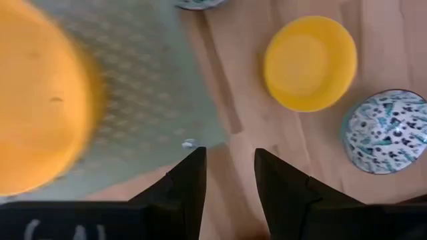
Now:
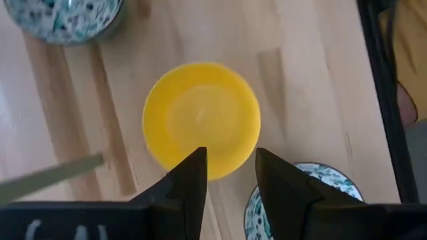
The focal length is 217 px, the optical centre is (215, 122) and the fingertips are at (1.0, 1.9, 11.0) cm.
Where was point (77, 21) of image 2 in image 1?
out of view
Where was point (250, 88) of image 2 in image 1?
[349, 33]
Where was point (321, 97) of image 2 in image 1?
[394, 37]
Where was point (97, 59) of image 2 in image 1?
[203, 21]
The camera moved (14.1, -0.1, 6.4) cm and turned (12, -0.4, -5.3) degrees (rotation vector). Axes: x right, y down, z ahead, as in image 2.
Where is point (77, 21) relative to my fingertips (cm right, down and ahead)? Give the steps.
In image 1: out of view, so can't triangulate
Estimated depth ~ 25.0 cm
Right of the camera ~ -16.2 cm
Down from the camera ~ -11.8 cm
Offset = (right, down, depth) - fingertips = (-16.2, -11.8, 25.0) - (1.0, 1.9, 11.0) = (-17.2, -13.7, 14.0) cm
Between the fingers? no
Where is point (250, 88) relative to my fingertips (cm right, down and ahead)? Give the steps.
In image 1: (349, 33)
Lens distortion: small
Corrected for the turn = (349, 33) rotated by (-12, 0.4, 5.3) degrees = (349, 94)
Parallax in x = 349 - 250 = 99 px
Pixels from centre = 349 - 215 = 134 px
Depth = (focal length * move right - pixels from centre * move ahead) / parallax = (217 * 14.1 - 134 * 6.4) / 99 = (3059.7 - 857.6) / 99 = 2202.1 / 99 = 22.2 cm
Right of the camera = (x - centre x) * depth / focal length = (250 - 215) * 22.2 / 217 = 3.6 cm
Down from the camera = (y - centre y) * depth / focal length = (88 - 122) * 22.2 / 217 = -3.5 cm
Offset = (right, down, depth) - fingertips = (3.6, -3.5, 22.2) - (1.0, 1.9, 11.0) = (2.6, -5.4, 11.2) cm
Between the fingers? no
